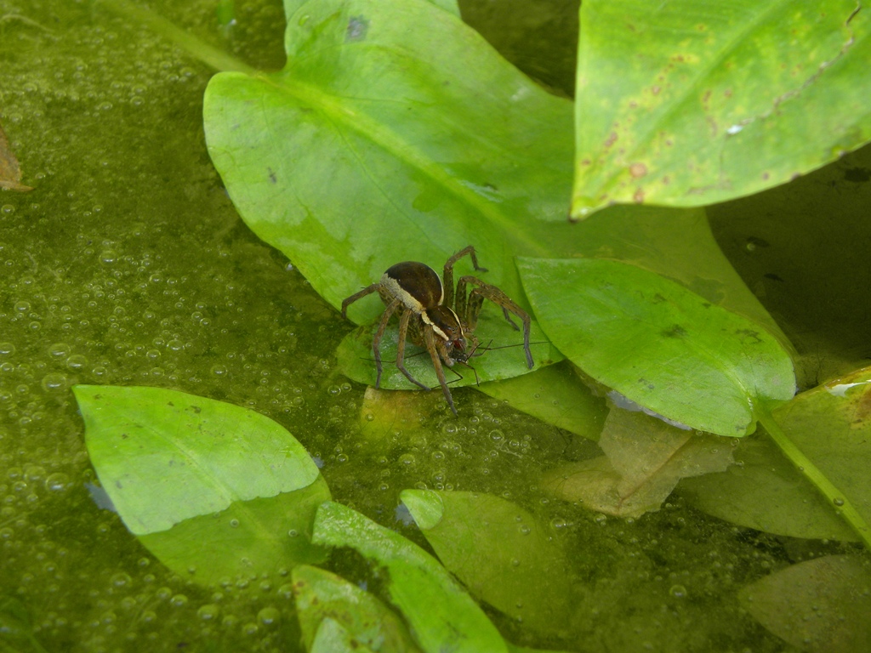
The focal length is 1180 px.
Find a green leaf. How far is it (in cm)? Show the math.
Position in the image: (659, 342)
Endpoints: (518, 266), (785, 400)
Apparent size = √((785 - 518)² + (400 - 266)²) = 299 px
Actual size ≈ 4.8 cm
Distance = focal length × actual size / apparent size = 1180 × 4.8 / 299 = 18.9 cm
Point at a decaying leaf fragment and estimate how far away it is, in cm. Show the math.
Position in the image: (639, 464)
Endpoints: (546, 486), (727, 441)
Apparent size = √((727 - 546)² + (486 - 441)²) = 187 px
Actual size ≈ 3.0 cm
Distance = focal length × actual size / apparent size = 1180 × 3.0 / 187 = 18.9 cm
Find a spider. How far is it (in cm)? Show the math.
Position in the image: (435, 315)
Endpoints: (341, 303), (528, 323)
Apparent size = √((528 - 341)² + (323 - 303)²) = 188 px
Actual size ≈ 3.2 cm
Distance = focal length × actual size / apparent size = 1180 × 3.2 / 188 = 20.1 cm
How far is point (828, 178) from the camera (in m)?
0.217
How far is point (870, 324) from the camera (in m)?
0.201
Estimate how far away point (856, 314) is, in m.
0.202
